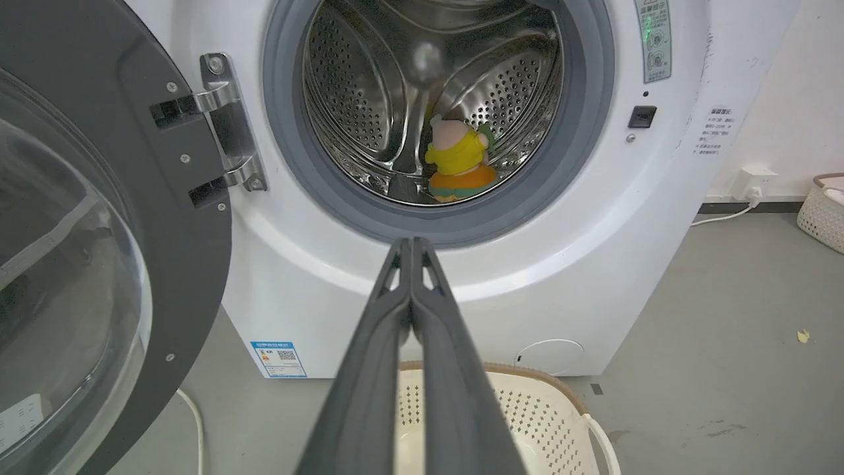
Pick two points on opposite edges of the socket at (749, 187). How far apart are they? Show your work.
Physical size ≈ 11.2 cm
Edge pixels: (742, 200), (762, 166)
Size in the image = √((762 - 742)² + (200 - 166)²) = 39 px
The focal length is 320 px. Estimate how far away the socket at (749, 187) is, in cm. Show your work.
Depth = focal length · physical size / size in the image = 320 · 11.2 / 39 = 91.9 cm
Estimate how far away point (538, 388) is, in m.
0.452
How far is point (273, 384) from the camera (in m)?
0.603
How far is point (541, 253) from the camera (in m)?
0.420
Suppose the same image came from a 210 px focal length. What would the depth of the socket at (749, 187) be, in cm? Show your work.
Depth = focal length · physical size / size in the image = 210 · 11.2 / 39 = 60.3 cm
